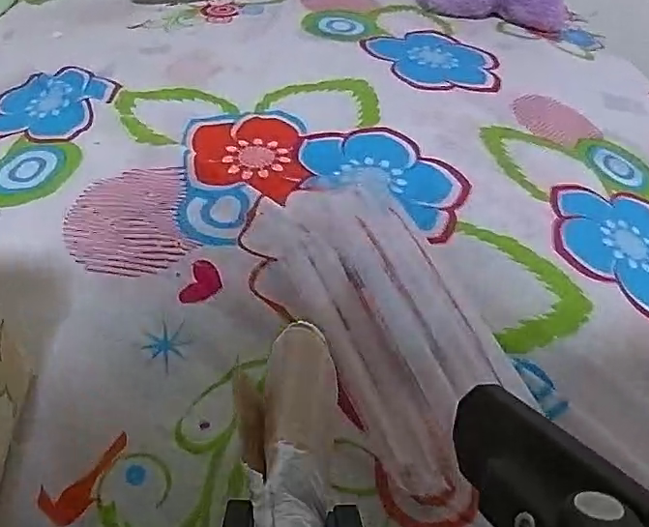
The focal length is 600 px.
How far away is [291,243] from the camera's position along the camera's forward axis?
0.21 metres

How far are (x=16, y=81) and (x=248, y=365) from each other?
9.75 inches

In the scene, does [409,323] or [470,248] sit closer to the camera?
[409,323]

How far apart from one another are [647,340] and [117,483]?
18.4cm

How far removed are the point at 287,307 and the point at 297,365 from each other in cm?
7.0

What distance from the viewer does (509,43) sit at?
38.9cm

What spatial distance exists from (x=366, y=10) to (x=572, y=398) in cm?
32.4

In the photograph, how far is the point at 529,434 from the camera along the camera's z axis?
9.3 cm

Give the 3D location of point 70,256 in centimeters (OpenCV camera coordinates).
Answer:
(-9.0, -0.5, 19.9)

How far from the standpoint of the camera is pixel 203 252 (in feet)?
0.67

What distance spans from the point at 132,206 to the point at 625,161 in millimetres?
245

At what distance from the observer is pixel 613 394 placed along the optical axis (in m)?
0.17

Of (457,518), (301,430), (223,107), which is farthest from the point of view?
(223,107)

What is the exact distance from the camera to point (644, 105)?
349mm

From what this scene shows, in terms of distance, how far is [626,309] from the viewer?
0.671 feet

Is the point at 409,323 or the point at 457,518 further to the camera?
the point at 409,323

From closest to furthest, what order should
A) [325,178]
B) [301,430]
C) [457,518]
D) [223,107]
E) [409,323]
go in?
[301,430], [457,518], [409,323], [325,178], [223,107]

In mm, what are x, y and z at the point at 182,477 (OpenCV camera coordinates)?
(-37, 55, 144)

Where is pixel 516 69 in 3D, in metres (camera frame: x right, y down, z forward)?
(0.122, -0.127, 0.352)

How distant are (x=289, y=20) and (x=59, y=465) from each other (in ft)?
1.05

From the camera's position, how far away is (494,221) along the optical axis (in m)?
0.23

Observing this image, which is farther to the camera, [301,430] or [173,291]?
[173,291]

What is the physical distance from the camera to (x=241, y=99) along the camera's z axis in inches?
11.33
